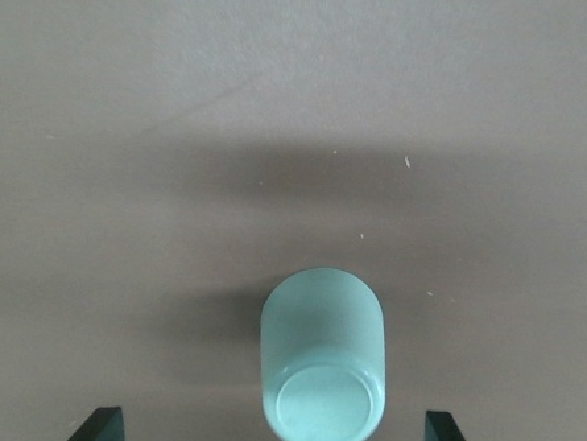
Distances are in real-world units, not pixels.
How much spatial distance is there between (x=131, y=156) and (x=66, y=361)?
5.47 inches

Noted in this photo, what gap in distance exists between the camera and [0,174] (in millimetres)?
295

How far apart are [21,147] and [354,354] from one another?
0.215m

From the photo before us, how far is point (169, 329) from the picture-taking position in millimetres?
315

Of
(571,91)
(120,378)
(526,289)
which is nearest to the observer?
(571,91)

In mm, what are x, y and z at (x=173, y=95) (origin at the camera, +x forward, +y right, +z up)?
(280, -65, 67)

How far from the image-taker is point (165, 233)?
0.299 meters

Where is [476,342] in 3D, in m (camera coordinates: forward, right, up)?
(0.310, 0.114, -0.076)

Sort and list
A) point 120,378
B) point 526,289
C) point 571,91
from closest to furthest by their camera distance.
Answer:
point 571,91, point 526,289, point 120,378

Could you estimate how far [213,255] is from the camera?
30.2 centimetres

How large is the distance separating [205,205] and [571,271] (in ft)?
0.721

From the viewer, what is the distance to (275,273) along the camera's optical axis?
30.4 cm

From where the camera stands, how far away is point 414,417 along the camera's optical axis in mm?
324

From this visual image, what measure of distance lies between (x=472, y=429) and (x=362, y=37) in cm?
25.3

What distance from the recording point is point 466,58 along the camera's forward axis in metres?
0.269

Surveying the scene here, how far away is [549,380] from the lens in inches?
12.36

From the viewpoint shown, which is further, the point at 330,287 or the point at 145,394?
the point at 145,394

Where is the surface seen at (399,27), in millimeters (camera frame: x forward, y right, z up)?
(267, 55, 101)

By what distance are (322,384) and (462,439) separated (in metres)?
0.105

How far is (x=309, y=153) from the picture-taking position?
0.285 m

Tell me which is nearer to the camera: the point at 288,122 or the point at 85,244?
the point at 288,122

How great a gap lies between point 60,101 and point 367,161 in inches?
6.73

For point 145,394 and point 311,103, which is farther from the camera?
point 145,394
